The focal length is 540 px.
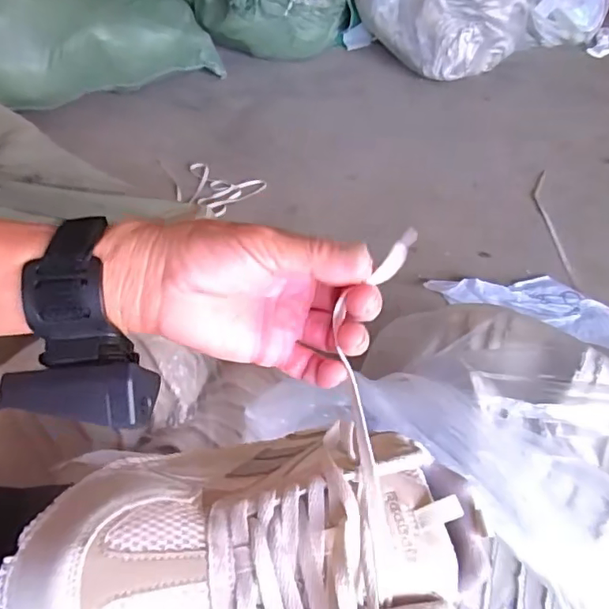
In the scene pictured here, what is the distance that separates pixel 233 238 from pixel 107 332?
3.11 inches

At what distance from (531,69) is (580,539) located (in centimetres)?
127.1

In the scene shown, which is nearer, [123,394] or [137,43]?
[123,394]

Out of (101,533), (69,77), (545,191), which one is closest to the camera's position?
(101,533)

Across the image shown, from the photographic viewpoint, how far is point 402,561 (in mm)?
266

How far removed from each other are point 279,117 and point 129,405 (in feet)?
4.05

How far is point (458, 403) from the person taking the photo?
0.48 m

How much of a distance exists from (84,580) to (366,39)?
150.9cm

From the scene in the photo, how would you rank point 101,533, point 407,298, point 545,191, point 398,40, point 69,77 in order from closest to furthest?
point 101,533 → point 407,298 → point 545,191 → point 69,77 → point 398,40

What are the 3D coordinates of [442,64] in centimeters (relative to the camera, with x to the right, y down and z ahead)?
(33.4, -57.9, 124.1)

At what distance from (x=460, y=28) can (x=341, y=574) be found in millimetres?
1294

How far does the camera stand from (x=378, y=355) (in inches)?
27.72

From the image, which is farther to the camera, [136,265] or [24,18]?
[24,18]

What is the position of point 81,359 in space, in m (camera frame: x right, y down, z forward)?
(-0.108, 0.026, 0.275)

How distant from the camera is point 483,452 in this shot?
1.445ft

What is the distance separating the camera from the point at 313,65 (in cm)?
144.1

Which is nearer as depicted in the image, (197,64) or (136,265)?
(136,265)

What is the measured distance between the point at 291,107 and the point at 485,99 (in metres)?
0.49

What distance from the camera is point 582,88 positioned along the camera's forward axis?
1.28 m

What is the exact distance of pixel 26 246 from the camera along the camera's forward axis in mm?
263

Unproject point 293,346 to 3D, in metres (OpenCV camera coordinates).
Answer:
(-0.006, 0.023, 0.304)

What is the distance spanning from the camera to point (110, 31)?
1.21 metres

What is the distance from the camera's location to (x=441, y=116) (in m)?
1.24
